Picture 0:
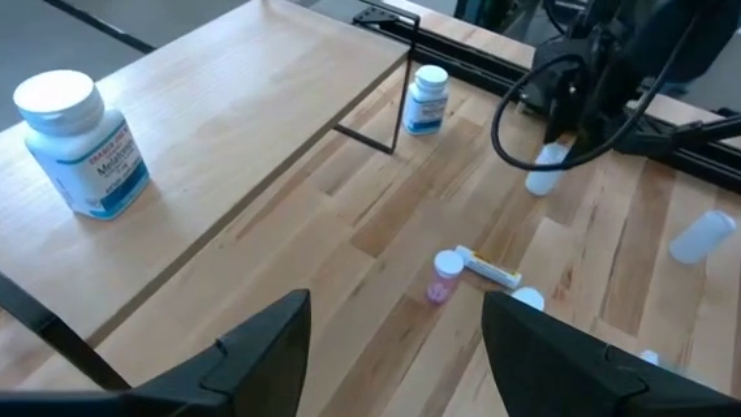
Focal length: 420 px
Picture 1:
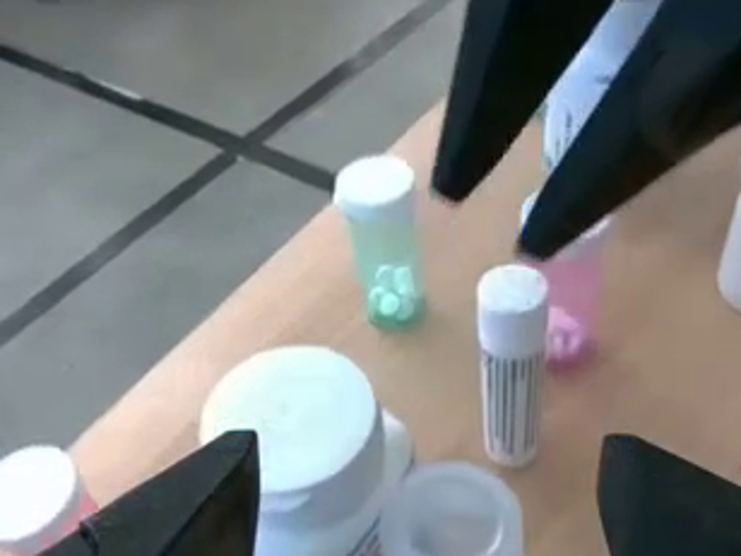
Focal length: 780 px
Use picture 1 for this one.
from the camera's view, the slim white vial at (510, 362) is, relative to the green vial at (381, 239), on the right.
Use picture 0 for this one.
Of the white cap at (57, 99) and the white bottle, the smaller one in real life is the white cap.
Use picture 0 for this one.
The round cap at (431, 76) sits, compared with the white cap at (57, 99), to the right in the photo.
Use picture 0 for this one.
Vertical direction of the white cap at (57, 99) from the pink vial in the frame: up
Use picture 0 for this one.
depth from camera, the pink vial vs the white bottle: farther
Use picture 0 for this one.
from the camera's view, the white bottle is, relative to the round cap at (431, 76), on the left.
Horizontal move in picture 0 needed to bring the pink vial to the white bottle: left.
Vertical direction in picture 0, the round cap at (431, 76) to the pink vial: down.
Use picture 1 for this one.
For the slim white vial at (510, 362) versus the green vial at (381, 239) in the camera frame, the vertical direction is down.
